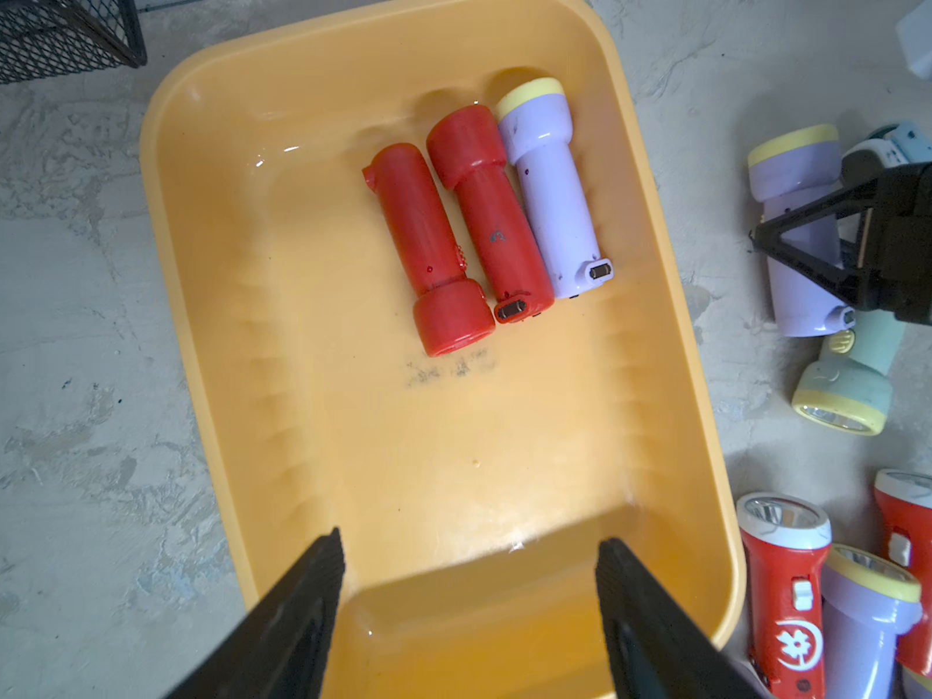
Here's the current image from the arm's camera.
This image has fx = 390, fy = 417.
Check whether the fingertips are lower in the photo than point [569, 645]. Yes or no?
No
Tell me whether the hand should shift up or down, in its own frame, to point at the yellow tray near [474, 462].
Down
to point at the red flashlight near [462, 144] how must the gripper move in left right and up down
Left: 0.007 m, then up: 0.081 m
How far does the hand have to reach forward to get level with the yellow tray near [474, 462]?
About 0.138 m
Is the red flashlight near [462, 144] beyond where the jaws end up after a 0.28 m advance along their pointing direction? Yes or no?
No
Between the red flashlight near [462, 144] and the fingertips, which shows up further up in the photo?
The red flashlight near [462, 144]
